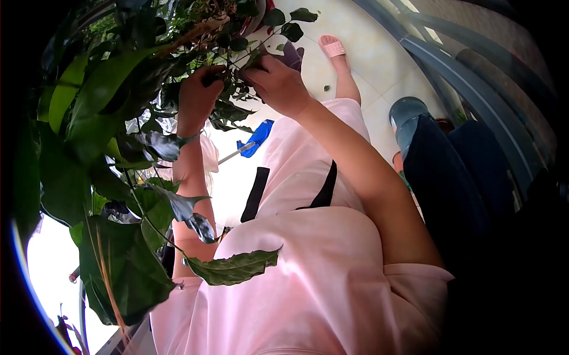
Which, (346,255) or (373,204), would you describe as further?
(373,204)

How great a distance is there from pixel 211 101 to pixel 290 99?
0.123m

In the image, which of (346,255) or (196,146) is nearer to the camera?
(346,255)

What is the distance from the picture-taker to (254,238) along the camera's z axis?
0.667ft

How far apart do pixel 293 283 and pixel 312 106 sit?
263 mm

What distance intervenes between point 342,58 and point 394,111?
42.9 centimetres

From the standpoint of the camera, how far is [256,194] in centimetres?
41.0

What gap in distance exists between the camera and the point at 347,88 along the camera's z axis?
600 mm

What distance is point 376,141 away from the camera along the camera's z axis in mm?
1049

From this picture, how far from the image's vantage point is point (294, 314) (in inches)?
5.39

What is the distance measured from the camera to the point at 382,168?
242 mm

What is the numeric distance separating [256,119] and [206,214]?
96.4 cm

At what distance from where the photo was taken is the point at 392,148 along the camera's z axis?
40.67 inches

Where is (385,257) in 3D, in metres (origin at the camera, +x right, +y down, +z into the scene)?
(0.118, 0.095, 0.188)

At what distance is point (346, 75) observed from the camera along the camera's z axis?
24.43 inches

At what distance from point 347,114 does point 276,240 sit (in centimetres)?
43.0

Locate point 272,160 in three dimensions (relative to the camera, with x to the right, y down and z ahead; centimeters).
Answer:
(-5.2, -5.7, 51.6)

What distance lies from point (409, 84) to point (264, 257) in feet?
3.528

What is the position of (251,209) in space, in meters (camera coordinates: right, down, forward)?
(-0.084, 0.065, 0.386)

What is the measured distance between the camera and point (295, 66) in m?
0.304
